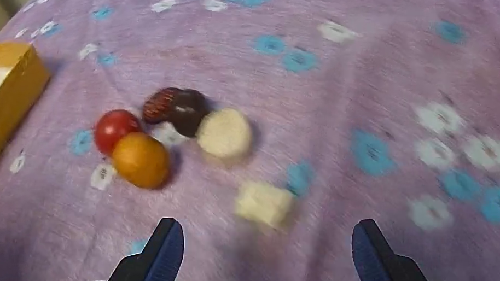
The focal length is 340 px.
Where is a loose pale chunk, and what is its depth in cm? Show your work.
Position in the image: (264, 205)
Opposite edges: (238, 194), (289, 213)
Apparent size = √((289 - 238)² + (213 - 194)²) = 54 px
Real size ≈ 2.4 cm
Distance from the camera = focal length · real size / apparent size = 340 · 2.4 / 54 = 15.1 cm
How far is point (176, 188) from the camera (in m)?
0.177
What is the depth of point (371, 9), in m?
0.239
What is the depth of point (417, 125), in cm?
17.3
